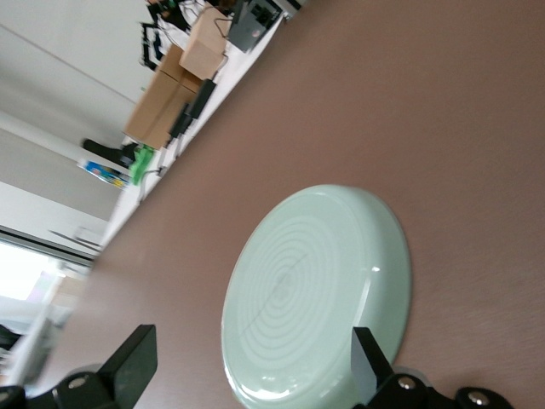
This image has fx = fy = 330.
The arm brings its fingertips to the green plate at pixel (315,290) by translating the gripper 36 mm to the right, 6 mm up and 47 mm forward.
